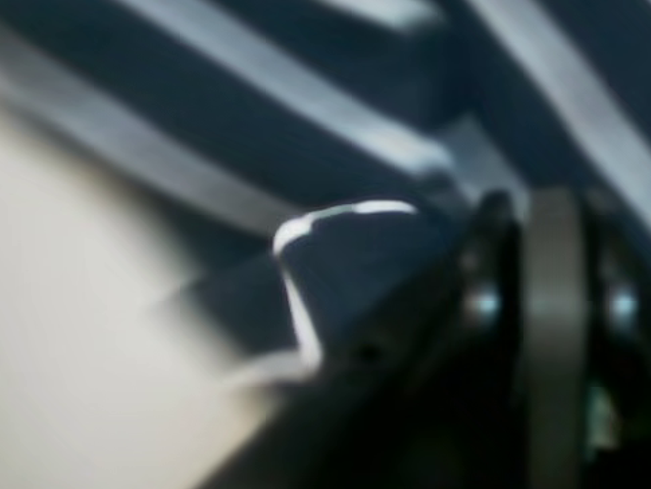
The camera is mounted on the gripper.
Between the surface at (324, 464) and the surface at (487, 157), the object deeper in the scene is the surface at (487, 157).
The actual distance between the surface at (8, 186) and the surface at (324, 464) is close to 0.184 meters.
Comparing the surface at (324, 82) with the surface at (51, 398), the object at greater depth is the surface at (51, 398).
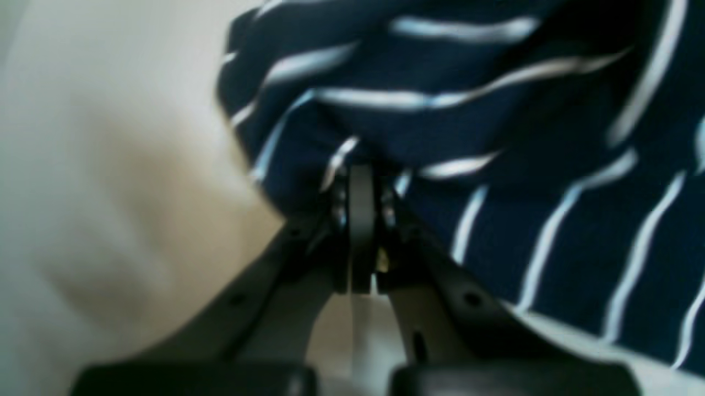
The actual distance between the surface at (122, 198) and the surface at (189, 195) is close to 0.041 meters.
Comparing the surface at (249, 248) with the surface at (59, 232), the object at greater depth is the surface at (59, 232).
